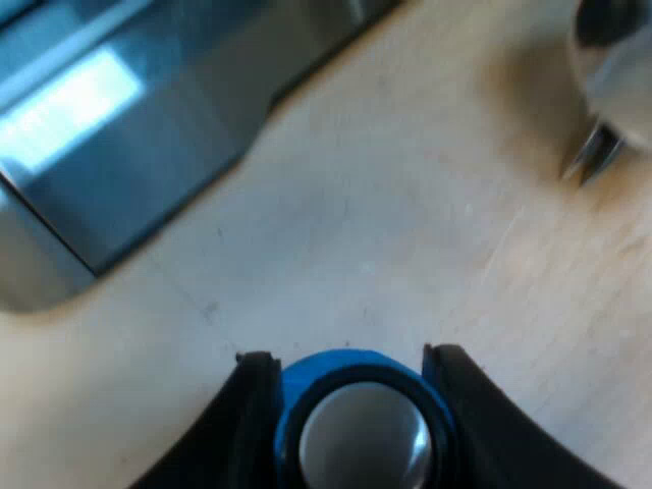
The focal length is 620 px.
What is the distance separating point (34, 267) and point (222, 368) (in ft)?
0.179

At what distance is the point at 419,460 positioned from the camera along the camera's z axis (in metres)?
0.078

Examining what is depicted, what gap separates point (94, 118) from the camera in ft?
0.430

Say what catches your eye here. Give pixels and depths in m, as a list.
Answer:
- holder [609,71]: 0.149 m
- blue tamper [362,438]: 0.083 m

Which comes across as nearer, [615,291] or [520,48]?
[615,291]

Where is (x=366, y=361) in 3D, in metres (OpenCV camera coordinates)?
(0.005, 0.017, 0.106)

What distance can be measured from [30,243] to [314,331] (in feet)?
0.248

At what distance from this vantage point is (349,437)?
3.33 inches

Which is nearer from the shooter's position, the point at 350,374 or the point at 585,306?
the point at 350,374

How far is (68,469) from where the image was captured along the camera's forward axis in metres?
0.158

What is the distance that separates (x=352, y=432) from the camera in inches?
3.33

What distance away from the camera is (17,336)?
0.168m

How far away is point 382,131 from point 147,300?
0.088 meters

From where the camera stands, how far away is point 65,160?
0.429 ft

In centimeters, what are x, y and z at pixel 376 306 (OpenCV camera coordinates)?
(1.2, 1.3, 17.8)

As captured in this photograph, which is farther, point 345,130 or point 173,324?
point 345,130

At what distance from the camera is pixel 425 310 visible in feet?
0.587

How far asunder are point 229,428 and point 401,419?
24mm
